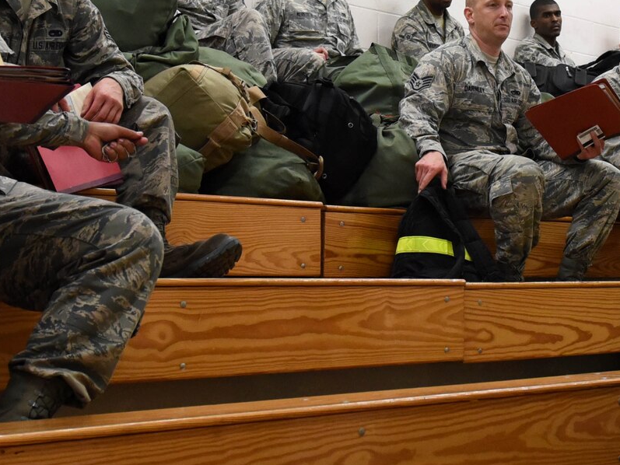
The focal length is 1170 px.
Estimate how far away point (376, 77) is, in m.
4.20
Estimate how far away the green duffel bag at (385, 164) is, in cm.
353.1
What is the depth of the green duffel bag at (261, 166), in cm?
322.1
